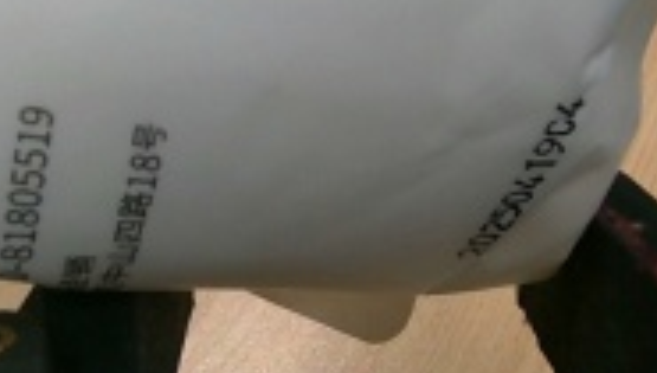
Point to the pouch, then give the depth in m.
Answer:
(118, 8), 0.048 m

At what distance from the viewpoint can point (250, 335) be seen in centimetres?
16.8

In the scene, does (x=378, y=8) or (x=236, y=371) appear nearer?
(x=378, y=8)

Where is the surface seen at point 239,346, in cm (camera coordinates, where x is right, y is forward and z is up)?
(-1.9, 16.6, -3.4)

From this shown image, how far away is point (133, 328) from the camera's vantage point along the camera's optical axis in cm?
6.3

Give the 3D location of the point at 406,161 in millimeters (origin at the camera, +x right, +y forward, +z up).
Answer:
(6, 59, 2)

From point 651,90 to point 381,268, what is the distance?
199 mm

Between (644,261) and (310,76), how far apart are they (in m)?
0.037

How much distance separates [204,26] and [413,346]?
12.8 cm

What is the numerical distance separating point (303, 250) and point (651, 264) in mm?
31

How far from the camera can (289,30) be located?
0.051 m

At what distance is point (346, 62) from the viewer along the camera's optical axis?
0.173 feet

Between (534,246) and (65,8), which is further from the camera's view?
(534,246)

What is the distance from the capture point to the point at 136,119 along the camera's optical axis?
0.166 ft

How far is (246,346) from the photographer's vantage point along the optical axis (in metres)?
0.166

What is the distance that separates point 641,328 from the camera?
0.070m

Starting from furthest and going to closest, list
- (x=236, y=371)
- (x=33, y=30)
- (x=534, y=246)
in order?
(x=236, y=371) > (x=534, y=246) > (x=33, y=30)

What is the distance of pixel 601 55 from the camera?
0.060m
